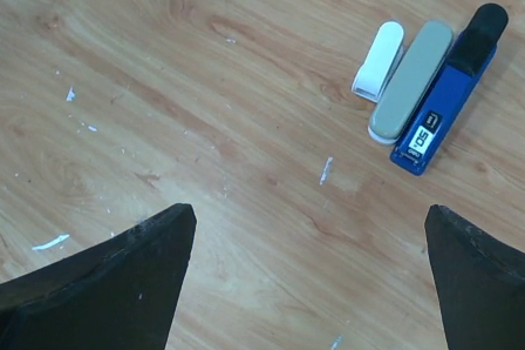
Q1. The small white label seen at (421, 140), left or right of the fingertips, and how much? Tell me briefly.
A1. Probably 8.1 cm right.

Q2. Teleop check — nudging the hand 30 cm forward, would it still be short of the small white label seen at (421, 140)? True or false?
A2. false

